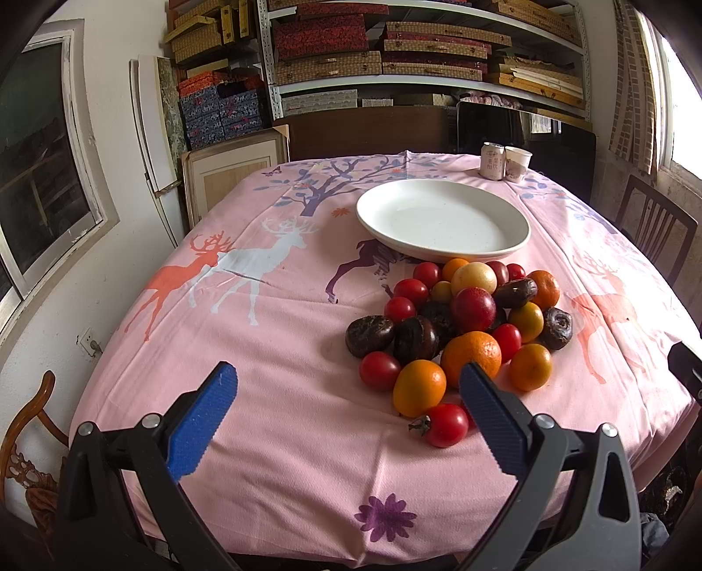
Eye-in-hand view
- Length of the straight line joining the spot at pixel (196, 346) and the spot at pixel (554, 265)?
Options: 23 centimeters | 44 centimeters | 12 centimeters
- 44 centimeters
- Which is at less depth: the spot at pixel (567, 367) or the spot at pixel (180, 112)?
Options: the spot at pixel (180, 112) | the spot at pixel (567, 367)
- the spot at pixel (567, 367)
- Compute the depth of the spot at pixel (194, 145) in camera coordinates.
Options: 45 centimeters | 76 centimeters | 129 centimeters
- 129 centimeters
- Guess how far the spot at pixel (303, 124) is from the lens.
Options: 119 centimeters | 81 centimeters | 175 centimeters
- 119 centimeters
